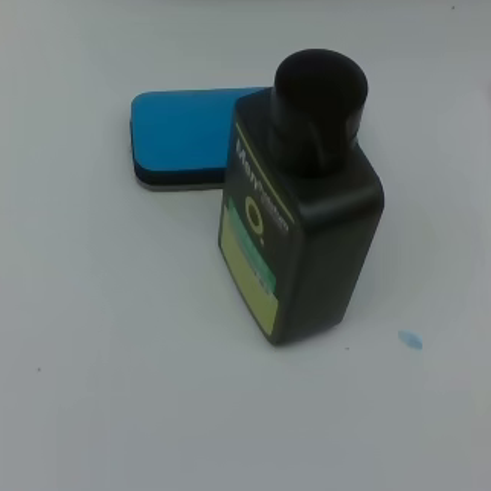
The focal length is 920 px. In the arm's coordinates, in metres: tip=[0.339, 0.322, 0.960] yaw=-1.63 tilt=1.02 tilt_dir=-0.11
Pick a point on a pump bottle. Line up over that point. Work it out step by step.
Pump bottle: pixel (301, 211)
Going straight down, the gripper lands: below the image
Gap right in the image ≈ 0.052 m
Gap up in the image ≈ 0.128 m
Image right, in the arm's axes = (cos(yaw), sin(yaw)) = (cos(-1.63), sin(-1.63)) = (-0.059, -0.998)
Image up, in the arm's axes = (-sin(yaw), cos(yaw)) = (0.998, -0.059)
Move = gap right × image right + gap up × image up = 0.052 × (-0.059, -0.998) + 0.128 × (0.998, -0.059) = (0.125, -0.059) m
Goal = tip + move = (0.339, 0.322) + (0.125, -0.059) = (0.464, 0.263) m
Length of the move = √(0.125² + (-0.059)²) = 0.138 m
Lined up before moving (within 0.02 m)? 0.138 ≥ 0.02, so no
